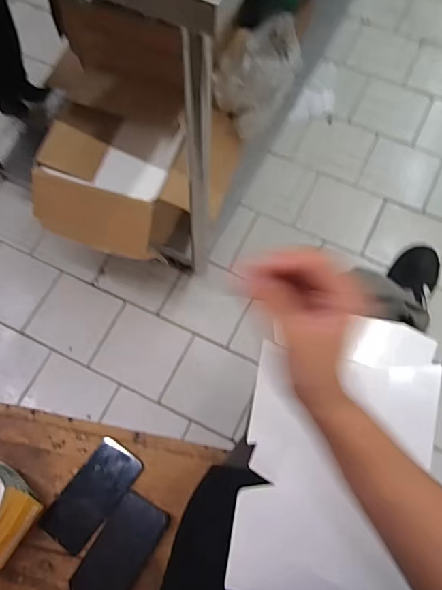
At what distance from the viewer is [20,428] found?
2.277 feet

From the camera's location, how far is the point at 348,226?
138.0 cm

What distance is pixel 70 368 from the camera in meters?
1.193

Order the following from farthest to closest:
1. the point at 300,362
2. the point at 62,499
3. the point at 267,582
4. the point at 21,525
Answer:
the point at 62,499
the point at 21,525
the point at 267,582
the point at 300,362

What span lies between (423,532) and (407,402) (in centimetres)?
16.7

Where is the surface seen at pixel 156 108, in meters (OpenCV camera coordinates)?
(-0.143, -0.399, 1.057)

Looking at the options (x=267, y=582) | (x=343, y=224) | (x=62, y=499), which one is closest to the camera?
(x=267, y=582)

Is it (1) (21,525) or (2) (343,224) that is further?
(2) (343,224)

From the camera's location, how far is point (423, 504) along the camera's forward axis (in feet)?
1.059

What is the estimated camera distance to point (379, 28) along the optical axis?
171.3 cm

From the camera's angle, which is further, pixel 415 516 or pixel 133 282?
pixel 133 282

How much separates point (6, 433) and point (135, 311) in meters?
0.601

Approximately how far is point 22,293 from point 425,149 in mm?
1257

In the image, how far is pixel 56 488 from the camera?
65.9 centimetres

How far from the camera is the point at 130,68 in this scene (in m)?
1.110

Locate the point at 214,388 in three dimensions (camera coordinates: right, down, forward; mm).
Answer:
(-17, 240, 1182)

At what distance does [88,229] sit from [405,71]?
121.5 centimetres

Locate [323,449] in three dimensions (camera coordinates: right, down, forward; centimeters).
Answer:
(7.5, 11.5, 34.7)

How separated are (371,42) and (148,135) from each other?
101.3 cm

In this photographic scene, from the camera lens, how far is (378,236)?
4.502 ft

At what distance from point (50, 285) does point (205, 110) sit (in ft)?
2.564

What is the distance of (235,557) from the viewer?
444 millimetres

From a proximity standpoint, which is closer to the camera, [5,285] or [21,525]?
[21,525]
